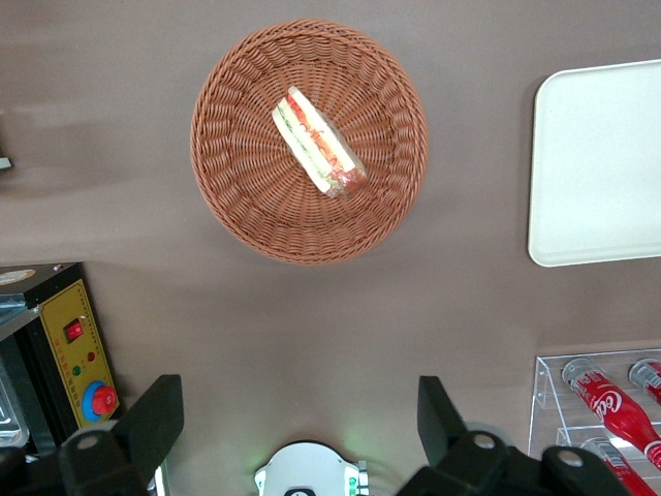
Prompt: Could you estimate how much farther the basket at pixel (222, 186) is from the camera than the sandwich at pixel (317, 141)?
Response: 82 millimeters.

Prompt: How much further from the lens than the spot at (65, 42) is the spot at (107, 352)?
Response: 148 millimeters.

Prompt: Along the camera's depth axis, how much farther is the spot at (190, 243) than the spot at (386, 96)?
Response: 95 millimeters.

